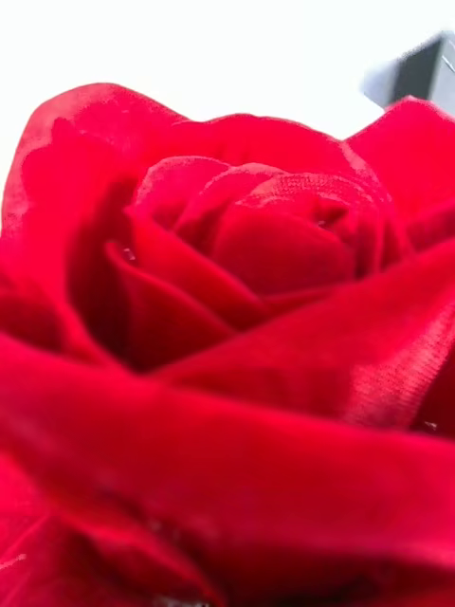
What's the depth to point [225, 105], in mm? 266 mm.
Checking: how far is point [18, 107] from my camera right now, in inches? 7.9 in.
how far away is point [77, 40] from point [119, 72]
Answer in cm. 2.7 cm.
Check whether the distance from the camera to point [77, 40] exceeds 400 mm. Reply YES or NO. NO.
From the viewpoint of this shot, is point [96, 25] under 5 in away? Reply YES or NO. NO.
